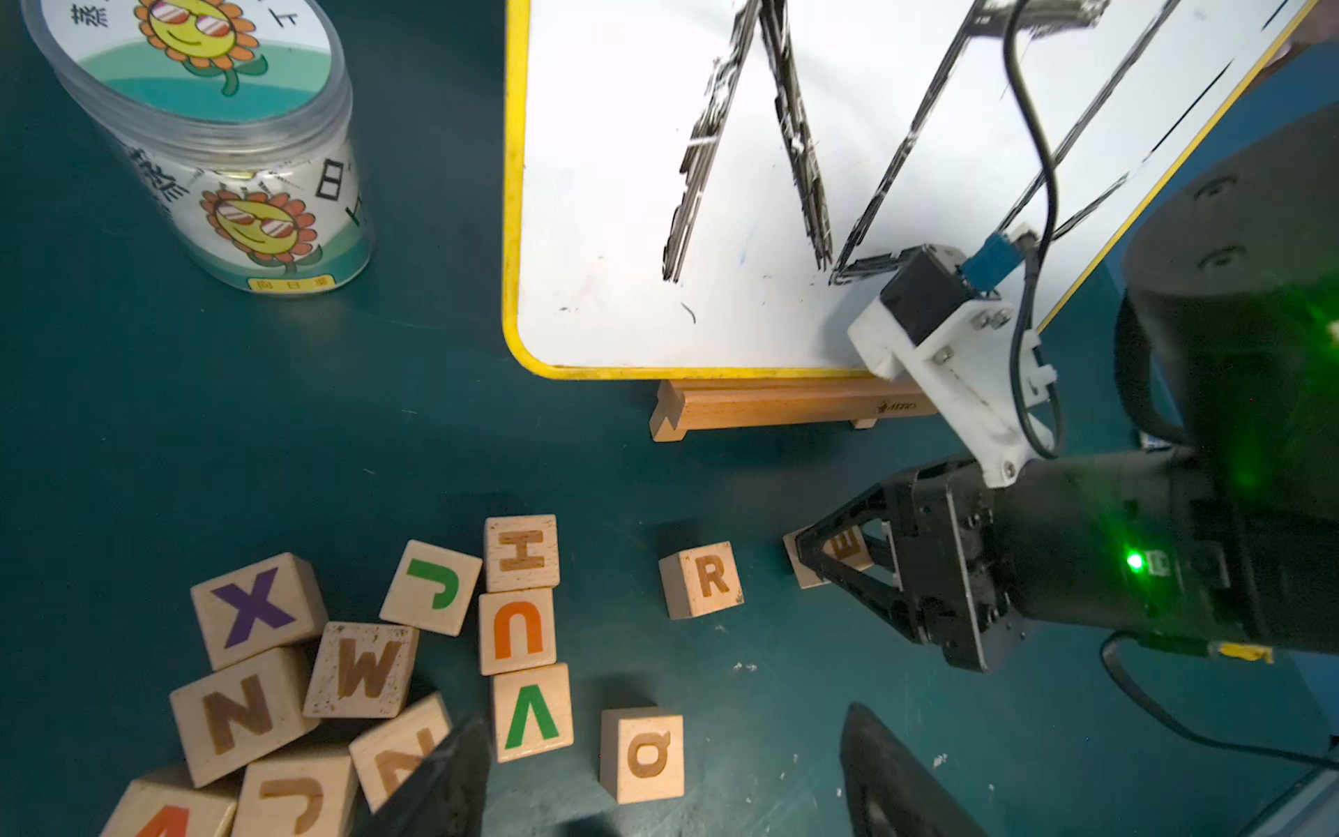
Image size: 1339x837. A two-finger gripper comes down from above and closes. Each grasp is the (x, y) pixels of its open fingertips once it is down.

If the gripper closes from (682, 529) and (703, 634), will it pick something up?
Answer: Yes

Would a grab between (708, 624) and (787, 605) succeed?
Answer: No

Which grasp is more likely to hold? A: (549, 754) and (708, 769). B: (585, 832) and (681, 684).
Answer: B

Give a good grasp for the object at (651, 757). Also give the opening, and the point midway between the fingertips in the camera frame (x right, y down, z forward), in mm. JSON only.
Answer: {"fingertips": [[577, 754], [685, 741]], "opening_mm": 51, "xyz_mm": [-12, 124, 212]}

